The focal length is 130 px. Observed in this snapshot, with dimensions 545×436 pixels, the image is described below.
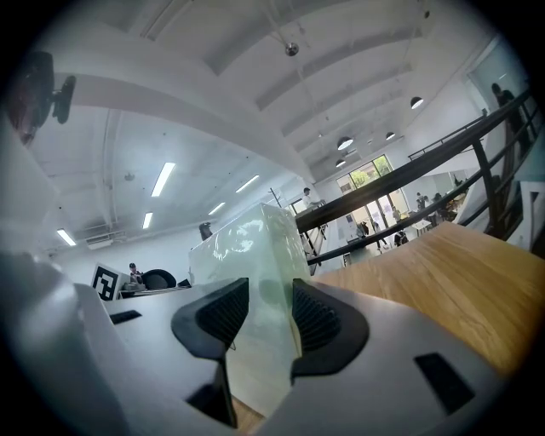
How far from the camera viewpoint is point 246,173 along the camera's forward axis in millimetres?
5713

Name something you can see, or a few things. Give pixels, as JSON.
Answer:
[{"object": "slab", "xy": [243, 248]}]

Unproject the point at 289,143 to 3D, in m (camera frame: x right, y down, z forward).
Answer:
(0.732, -2.809, 4.590)

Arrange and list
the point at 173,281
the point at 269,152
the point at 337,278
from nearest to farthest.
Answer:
the point at 337,278 < the point at 173,281 < the point at 269,152

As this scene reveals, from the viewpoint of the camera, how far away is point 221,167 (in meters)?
4.36

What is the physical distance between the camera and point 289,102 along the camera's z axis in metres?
2.81

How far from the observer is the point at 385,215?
6.00m

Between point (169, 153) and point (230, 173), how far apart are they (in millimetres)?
2645

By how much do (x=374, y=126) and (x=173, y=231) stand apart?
1100.6 centimetres

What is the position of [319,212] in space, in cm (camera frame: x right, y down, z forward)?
(23.6, -1.6, 60.1)

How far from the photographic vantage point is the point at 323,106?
128.33 inches

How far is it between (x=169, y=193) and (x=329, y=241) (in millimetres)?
5462

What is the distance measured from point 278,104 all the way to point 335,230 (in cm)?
402.0

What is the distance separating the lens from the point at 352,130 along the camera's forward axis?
4878 millimetres

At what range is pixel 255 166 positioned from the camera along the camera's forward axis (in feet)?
18.10

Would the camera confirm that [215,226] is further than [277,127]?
Yes

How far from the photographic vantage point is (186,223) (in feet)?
18.86

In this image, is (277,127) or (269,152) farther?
(277,127)
